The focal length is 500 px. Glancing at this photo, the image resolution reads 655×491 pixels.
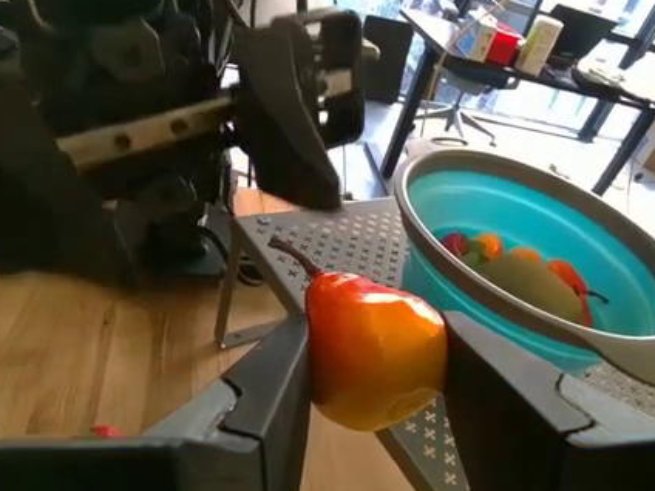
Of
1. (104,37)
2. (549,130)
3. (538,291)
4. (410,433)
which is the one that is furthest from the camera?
(549,130)

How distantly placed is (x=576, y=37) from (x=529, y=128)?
1.642 m

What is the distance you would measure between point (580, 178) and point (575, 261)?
3.303 metres

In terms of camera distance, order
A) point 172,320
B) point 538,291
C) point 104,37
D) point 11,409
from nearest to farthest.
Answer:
point 104,37, point 538,291, point 11,409, point 172,320

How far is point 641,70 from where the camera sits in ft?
8.780

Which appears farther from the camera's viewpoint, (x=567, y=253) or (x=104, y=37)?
(x=567, y=253)

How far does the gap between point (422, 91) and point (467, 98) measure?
5.092 feet

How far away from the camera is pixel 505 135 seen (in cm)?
358.8

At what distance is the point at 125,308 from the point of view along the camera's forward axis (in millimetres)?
456

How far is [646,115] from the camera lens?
2.560 m

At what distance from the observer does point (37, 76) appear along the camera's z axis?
16.2 cm

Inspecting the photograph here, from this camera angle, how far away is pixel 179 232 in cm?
49.1

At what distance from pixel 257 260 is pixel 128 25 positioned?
0.688 ft

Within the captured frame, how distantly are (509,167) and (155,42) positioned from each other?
0.995ft

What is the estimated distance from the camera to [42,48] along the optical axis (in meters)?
0.162

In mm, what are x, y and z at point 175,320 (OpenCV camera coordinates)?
(-139, 69, 460)

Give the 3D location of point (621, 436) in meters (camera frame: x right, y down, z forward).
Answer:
(0.034, 0.022, 0.057)

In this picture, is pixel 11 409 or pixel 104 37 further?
pixel 11 409

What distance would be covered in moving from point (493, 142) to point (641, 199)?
1.153 meters

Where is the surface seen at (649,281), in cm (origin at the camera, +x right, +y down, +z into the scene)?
(21.7, 2.5, 33.1)

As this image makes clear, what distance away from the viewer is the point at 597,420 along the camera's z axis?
6.1cm

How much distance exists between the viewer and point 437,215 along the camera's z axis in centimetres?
37.9

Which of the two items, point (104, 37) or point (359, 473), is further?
point (359, 473)
